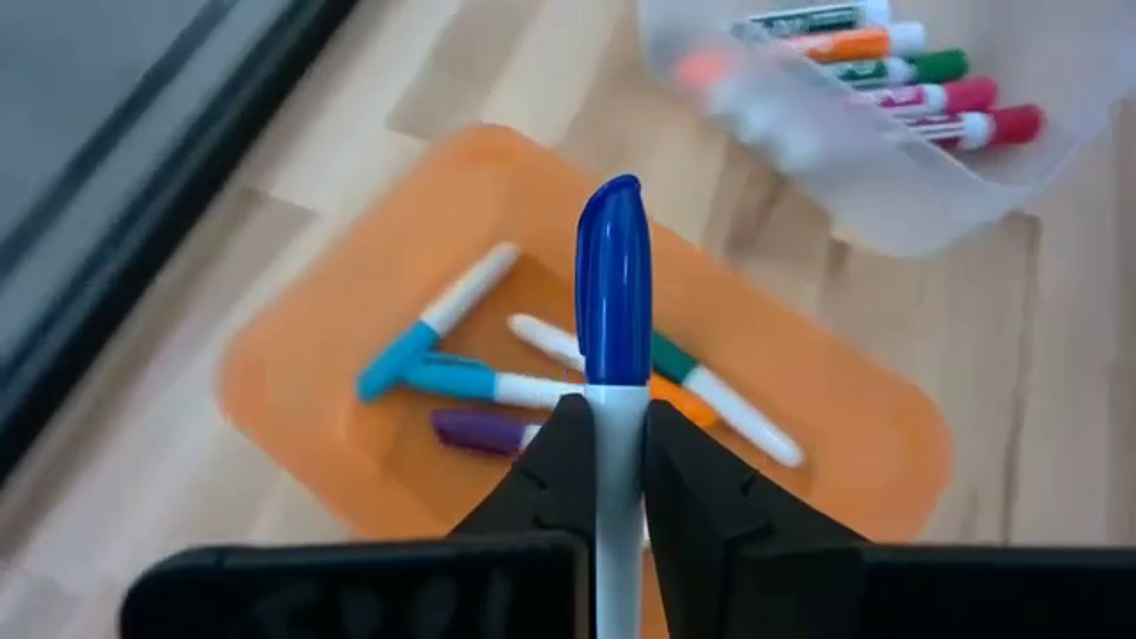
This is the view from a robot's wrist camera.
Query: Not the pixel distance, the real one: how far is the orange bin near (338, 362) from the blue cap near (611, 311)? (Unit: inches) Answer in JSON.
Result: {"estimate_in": 6.6}
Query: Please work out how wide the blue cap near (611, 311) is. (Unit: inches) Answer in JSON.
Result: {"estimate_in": 0.5}
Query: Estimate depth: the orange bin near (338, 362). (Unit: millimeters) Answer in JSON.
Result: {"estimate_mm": 231}
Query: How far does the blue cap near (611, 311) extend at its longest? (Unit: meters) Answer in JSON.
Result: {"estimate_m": 0.036}
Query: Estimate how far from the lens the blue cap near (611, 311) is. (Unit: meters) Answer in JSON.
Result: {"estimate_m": 0.097}
